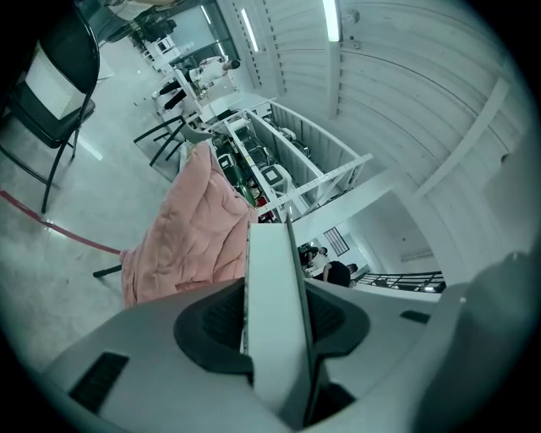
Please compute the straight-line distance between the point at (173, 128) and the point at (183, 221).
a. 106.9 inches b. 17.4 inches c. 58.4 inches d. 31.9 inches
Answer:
c. 58.4 inches
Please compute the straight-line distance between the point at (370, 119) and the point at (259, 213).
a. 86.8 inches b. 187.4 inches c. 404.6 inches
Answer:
a. 86.8 inches
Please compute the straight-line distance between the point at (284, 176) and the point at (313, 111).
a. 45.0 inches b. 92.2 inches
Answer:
b. 92.2 inches
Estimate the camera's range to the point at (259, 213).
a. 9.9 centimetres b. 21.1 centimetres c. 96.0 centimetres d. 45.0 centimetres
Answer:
c. 96.0 centimetres
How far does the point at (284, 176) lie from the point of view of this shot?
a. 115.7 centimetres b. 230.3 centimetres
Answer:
a. 115.7 centimetres
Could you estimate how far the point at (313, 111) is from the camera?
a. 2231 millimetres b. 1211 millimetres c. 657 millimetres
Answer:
a. 2231 millimetres
